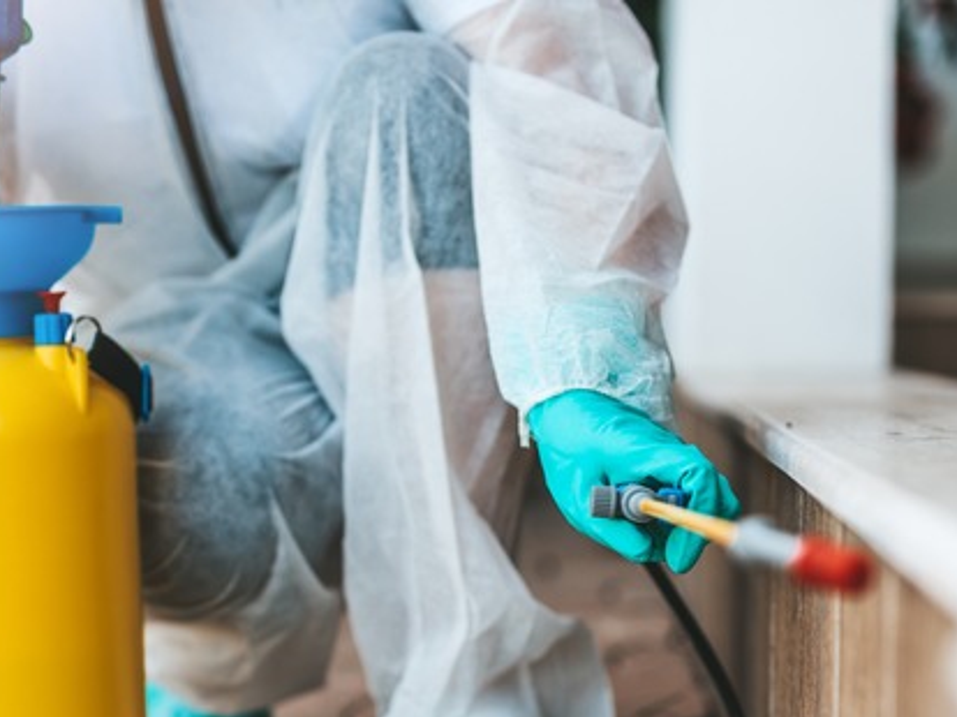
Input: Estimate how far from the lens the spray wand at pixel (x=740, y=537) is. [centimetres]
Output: Approximately 147.1 centimetres
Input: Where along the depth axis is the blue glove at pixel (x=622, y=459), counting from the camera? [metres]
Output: Approximately 1.737 metres
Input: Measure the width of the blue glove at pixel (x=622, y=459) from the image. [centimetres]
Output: Approximately 8.5 centimetres
